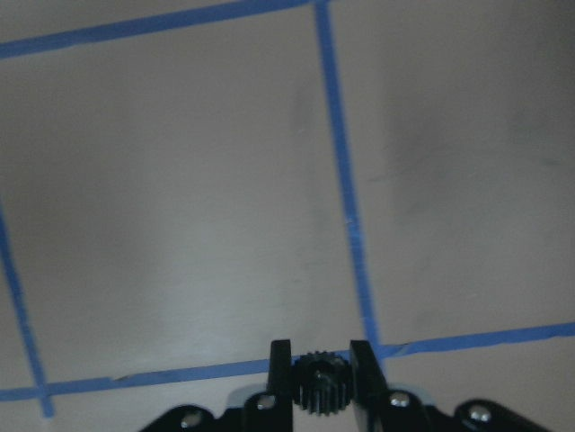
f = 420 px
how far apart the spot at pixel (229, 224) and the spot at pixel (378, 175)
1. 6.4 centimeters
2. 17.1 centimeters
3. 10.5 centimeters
3. 10.5 centimeters

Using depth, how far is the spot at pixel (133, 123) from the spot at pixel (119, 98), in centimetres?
1.8 centimeters

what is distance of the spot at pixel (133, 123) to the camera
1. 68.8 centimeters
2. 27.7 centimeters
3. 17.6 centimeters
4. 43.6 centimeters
2. 27.7 centimeters

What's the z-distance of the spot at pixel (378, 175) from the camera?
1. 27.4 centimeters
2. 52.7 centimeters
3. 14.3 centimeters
1. 27.4 centimeters

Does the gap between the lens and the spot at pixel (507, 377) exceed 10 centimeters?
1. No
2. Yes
2. Yes

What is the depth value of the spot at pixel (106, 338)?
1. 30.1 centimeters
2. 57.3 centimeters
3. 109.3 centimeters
1. 30.1 centimeters

